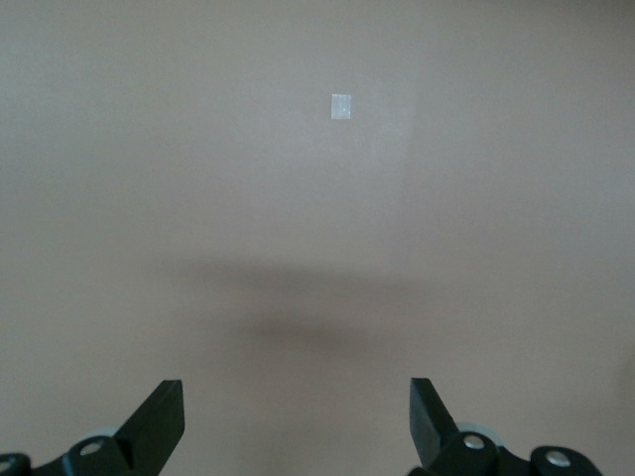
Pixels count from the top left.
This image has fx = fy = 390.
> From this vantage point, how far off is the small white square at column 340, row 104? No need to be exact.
Somewhere near 19 inches.
